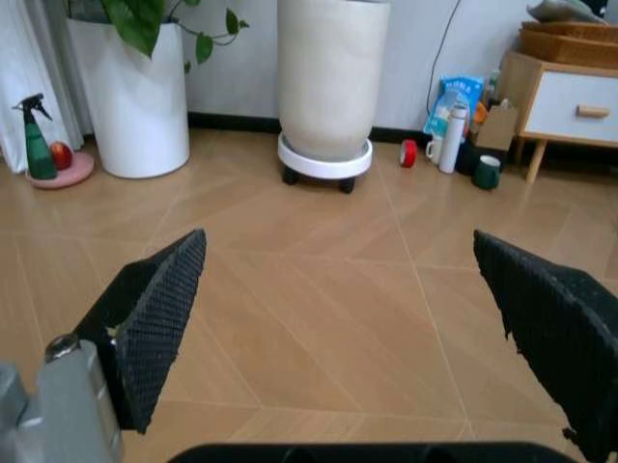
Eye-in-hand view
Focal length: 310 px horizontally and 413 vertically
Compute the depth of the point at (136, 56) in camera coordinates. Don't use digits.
One thousand thirty-eight millimetres.

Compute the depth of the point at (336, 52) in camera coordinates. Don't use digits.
One thousand four millimetres.

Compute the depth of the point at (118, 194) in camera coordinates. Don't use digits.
One thousand one hundred twenty-two millimetres.

